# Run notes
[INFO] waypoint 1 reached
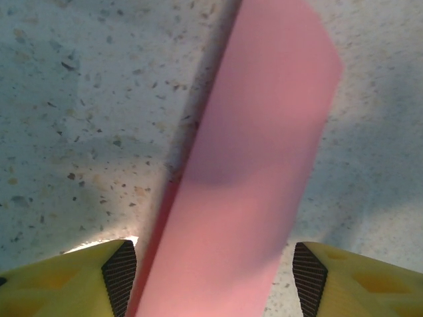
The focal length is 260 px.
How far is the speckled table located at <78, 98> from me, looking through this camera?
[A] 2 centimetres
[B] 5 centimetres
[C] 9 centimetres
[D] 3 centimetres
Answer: [C] 9 centimetres
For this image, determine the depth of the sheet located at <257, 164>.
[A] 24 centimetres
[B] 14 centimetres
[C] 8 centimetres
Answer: [B] 14 centimetres
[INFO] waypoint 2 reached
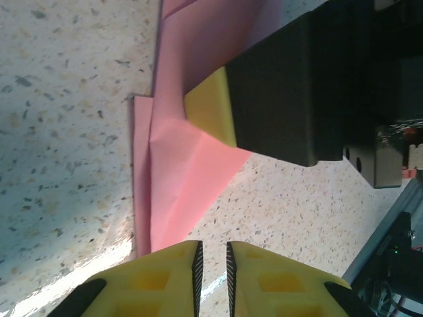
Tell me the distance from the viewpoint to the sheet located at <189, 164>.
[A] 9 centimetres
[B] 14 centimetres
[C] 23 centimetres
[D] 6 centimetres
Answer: [B] 14 centimetres
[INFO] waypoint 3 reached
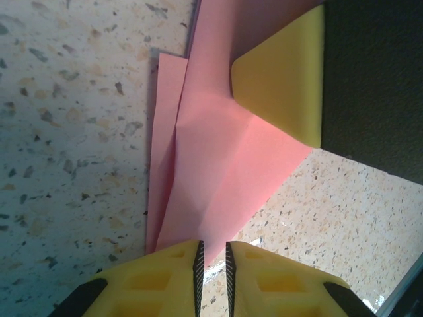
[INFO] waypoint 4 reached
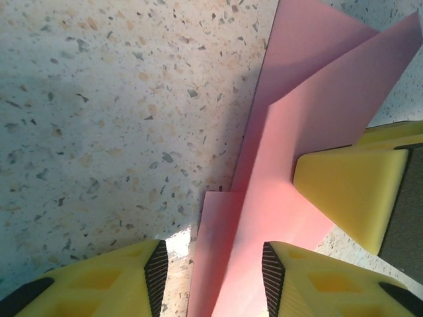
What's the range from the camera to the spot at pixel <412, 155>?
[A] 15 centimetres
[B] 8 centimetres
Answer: [B] 8 centimetres
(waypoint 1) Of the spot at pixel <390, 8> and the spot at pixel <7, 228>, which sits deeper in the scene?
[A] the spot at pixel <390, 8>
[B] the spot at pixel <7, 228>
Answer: [A] the spot at pixel <390, 8>
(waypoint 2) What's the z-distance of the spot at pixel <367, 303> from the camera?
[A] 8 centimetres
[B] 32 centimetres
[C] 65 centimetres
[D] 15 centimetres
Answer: [B] 32 centimetres
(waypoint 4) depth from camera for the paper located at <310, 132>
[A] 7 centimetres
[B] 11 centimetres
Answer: [B] 11 centimetres
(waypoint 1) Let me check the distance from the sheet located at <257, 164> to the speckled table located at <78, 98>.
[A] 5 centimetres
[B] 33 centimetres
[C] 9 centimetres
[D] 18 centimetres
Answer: [C] 9 centimetres
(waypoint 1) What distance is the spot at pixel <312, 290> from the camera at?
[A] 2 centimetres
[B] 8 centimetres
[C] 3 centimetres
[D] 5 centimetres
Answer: [B] 8 centimetres
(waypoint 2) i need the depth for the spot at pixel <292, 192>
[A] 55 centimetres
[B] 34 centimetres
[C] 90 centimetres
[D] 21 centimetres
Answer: [D] 21 centimetres
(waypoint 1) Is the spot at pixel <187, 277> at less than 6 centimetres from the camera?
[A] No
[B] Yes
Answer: [A] No
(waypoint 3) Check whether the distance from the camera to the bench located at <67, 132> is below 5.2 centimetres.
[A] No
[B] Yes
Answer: [A] No
